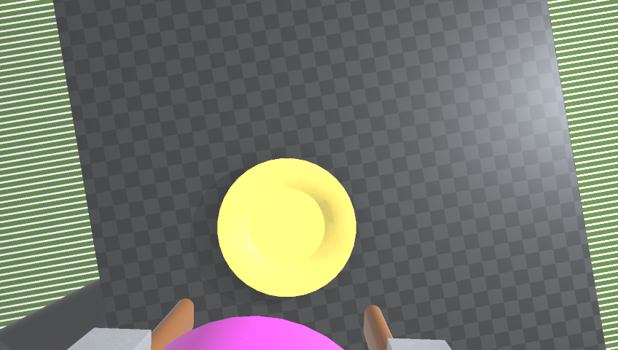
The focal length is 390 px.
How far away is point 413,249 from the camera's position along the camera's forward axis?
41.7 cm

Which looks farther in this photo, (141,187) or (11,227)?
(11,227)

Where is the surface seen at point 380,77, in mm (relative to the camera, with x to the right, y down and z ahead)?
(77, -104, 417)

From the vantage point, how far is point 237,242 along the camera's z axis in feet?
1.318

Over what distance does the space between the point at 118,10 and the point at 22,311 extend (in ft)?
3.898

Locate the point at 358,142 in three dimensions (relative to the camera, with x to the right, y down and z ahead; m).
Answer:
(0.053, -0.035, 0.416)

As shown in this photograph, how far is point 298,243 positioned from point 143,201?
0.169 metres

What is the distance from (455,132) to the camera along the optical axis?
41.8cm

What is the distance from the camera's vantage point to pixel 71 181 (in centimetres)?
119.4

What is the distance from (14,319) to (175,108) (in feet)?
3.939

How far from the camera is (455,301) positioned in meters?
0.418

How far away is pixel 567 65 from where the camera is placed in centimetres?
123.1

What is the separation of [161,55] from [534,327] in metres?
0.493

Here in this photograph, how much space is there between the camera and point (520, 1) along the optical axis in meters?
0.420

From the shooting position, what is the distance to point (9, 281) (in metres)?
1.189

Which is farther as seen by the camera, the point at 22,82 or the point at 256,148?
the point at 22,82

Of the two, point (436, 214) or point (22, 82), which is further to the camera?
point (22, 82)

